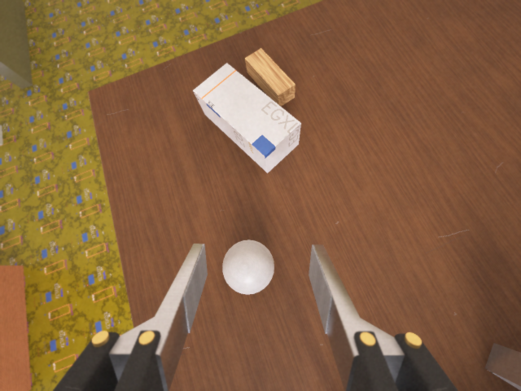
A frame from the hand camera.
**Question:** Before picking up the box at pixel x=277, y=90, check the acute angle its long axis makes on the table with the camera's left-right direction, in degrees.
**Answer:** 56

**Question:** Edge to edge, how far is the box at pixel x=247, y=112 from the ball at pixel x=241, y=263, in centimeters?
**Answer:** 7.1

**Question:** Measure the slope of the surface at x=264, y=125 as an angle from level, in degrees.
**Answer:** 0

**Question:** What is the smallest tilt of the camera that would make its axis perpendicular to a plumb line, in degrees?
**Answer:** 72

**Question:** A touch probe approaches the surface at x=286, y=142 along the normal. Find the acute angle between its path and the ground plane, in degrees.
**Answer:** 1

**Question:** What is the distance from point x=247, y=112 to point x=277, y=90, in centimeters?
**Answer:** 5.0

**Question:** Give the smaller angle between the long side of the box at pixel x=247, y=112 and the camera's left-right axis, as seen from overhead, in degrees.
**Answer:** 46

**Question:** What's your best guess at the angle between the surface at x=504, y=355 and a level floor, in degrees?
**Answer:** 90

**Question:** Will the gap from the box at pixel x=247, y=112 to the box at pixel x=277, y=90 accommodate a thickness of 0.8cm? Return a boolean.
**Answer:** true

